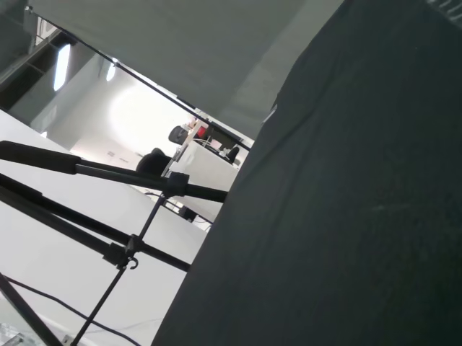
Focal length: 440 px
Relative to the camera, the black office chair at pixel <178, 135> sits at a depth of 588 cm.
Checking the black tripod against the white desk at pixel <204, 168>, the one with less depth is the black tripod.
